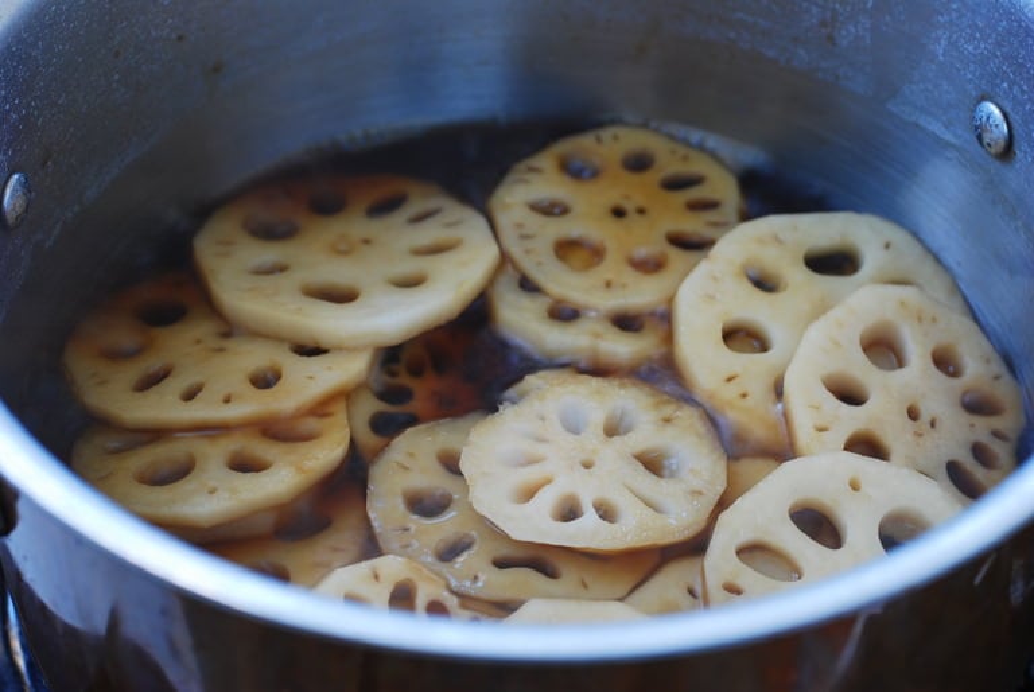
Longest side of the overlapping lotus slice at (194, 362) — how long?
Roughly 6.5 cm at its longest.
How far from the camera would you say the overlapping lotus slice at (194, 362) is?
Depth: 42.8 cm.
